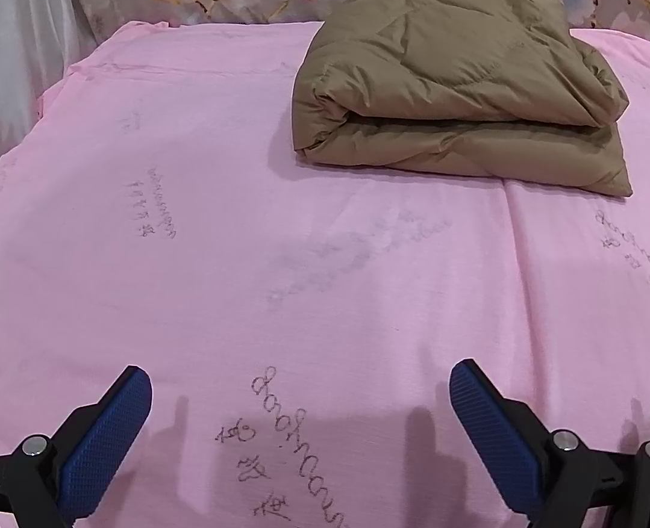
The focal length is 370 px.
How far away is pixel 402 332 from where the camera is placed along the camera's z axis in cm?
15.3

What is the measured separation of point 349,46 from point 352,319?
0.177 m

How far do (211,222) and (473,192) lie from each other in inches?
6.49

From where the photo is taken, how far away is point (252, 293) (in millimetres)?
177

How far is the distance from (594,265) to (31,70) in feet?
2.714

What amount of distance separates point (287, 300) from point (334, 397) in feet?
0.180

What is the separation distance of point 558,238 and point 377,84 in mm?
137

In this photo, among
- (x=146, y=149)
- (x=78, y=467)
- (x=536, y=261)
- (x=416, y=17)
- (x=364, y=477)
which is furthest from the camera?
(x=146, y=149)

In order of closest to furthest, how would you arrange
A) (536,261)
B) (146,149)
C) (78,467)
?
(78,467)
(536,261)
(146,149)

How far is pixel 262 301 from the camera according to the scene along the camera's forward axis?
6.84 inches

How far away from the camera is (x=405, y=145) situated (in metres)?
0.219

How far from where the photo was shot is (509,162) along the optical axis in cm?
20.5

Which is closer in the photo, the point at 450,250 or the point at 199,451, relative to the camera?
the point at 199,451

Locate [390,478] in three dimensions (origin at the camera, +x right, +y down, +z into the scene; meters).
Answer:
(0.023, 0.072, 0.109)

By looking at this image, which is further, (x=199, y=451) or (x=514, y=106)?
(x=514, y=106)

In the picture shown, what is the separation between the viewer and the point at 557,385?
123mm

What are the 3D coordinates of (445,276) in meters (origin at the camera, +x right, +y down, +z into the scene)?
(0.058, 0.006, 0.173)

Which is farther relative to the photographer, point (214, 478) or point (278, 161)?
point (278, 161)

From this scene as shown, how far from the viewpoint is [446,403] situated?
0.127 metres

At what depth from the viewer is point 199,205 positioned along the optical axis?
0.780 feet

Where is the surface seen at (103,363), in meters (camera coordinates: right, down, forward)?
(-0.107, 0.049, 0.153)

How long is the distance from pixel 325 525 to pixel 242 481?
1.30 inches

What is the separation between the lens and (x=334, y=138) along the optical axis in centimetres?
23.3
